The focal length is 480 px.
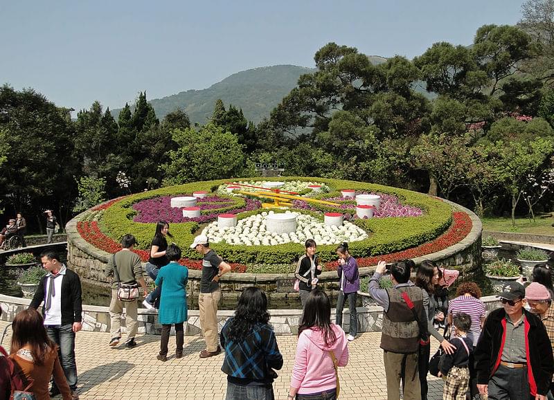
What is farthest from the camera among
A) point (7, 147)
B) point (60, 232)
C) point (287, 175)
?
point (287, 175)

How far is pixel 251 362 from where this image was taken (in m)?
3.57

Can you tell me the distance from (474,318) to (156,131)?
28044mm

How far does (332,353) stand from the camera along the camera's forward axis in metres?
3.60

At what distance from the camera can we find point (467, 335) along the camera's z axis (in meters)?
4.45

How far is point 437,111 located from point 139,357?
22.2 m

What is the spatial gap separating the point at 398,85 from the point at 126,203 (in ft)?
55.5

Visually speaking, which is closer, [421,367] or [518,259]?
[421,367]

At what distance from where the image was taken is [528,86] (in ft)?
84.7

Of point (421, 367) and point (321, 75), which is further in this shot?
point (321, 75)

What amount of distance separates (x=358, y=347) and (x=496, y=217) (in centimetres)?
2046

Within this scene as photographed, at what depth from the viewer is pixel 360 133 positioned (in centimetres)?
2545

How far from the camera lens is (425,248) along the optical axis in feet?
36.6

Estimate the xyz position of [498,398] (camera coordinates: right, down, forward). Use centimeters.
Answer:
(179, 160, 385)

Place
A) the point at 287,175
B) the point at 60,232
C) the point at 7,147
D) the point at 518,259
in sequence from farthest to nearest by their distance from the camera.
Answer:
the point at 287,175 → the point at 60,232 → the point at 7,147 → the point at 518,259

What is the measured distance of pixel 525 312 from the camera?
382cm

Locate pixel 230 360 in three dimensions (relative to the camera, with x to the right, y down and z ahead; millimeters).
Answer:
(-355, 1222, 3611)

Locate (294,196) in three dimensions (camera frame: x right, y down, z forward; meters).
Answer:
(0.61, -0.11, 16.44)

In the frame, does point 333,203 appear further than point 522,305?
Yes

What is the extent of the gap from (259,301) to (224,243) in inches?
277

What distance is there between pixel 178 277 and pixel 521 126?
22087 mm

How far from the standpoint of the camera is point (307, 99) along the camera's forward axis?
28875 millimetres

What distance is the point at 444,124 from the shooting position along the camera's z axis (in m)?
24.5
